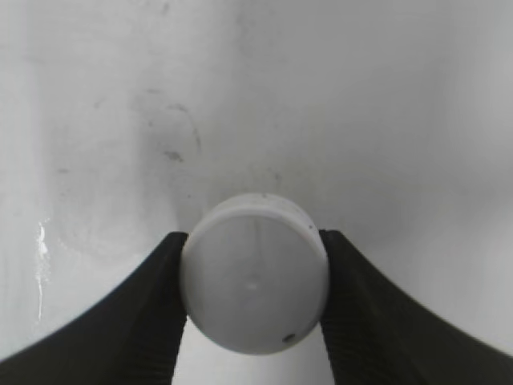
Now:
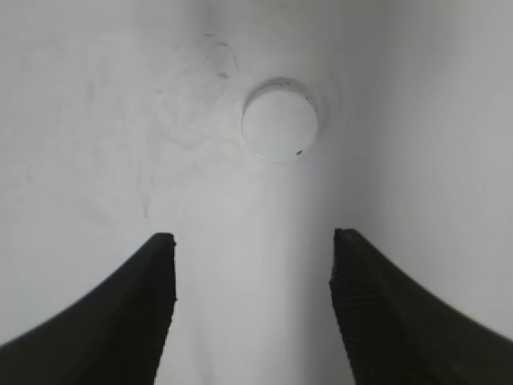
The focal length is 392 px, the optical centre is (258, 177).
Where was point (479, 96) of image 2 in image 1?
out of view
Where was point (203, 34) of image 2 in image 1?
[146, 89]
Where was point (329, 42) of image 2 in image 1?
[351, 124]
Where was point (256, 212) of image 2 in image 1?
[208, 370]
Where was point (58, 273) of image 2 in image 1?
out of view
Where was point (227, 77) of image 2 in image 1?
[180, 159]
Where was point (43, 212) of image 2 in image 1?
out of view
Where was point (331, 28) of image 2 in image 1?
[357, 102]
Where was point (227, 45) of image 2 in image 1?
[184, 110]
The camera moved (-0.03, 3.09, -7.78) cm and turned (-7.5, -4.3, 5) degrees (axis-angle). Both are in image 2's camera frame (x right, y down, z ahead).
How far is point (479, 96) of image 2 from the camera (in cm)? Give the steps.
Match in image 1: out of view, so can't triangulate
Depth ≈ 19.2 cm
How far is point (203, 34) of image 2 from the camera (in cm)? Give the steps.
Match in image 1: (146, 89)
Lens distortion: small
Corrected for the turn = (146, 89) rotated by (7.5, 4.3, -5) degrees = (164, 45)
Shift in x = 164 − 203 = -39 px
Pixels from centre = 164 − 258 = -94 px
Depth = (focal length × move right − pixels from centre × move ahead) ÷ shift = (392 × (-0.03) − (-94) × (-7.78)) ÷ (-39) = (-11.76 − 731.32) ÷ (-39) = -743.08 ÷ (-39) = 19.1 cm
